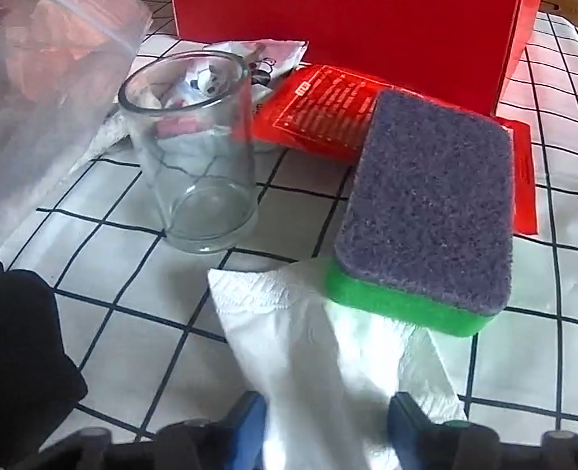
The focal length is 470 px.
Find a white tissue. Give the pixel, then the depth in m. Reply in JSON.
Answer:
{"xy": [327, 370], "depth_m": 0.150}

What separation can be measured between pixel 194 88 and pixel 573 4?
154.7 cm

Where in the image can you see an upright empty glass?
(194, 153)

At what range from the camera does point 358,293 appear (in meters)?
0.170

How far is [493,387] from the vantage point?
162 millimetres

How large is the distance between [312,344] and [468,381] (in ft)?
0.208

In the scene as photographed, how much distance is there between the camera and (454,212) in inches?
7.04

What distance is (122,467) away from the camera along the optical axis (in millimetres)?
83

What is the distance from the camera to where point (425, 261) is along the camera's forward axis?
0.542 ft

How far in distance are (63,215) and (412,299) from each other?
7.45 inches

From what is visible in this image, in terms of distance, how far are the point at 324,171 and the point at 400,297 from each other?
0.106 metres

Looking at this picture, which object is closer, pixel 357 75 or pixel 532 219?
pixel 532 219

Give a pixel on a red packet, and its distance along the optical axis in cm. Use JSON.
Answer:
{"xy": [321, 115], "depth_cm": 24.9}

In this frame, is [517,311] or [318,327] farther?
[517,311]

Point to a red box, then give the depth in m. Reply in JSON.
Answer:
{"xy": [340, 13], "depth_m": 0.300}

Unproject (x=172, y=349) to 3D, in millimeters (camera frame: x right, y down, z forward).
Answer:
(-47, 45, 182)

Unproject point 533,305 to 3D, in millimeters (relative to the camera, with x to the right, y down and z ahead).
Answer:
(107, 29, 187)

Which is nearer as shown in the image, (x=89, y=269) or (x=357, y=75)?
(x=89, y=269)

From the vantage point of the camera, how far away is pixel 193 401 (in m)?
0.166

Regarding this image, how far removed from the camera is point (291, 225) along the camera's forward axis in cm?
22.6

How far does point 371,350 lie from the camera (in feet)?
0.538
